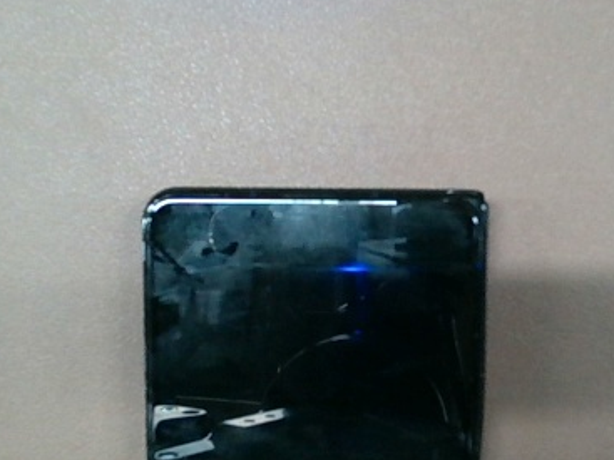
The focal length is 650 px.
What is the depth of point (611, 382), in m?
0.15
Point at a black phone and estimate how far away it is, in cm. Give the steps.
Location: (317, 316)
Edges: (148, 434), (479, 434)
Size in the image = 479 − 148 = 331 px
Actual size ≈ 7.0 cm
Distance = focal length × actual size / size in the image = 650 × 7.0 / 331 = 13.7 cm
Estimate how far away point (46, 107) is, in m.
0.14
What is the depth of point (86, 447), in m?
0.15
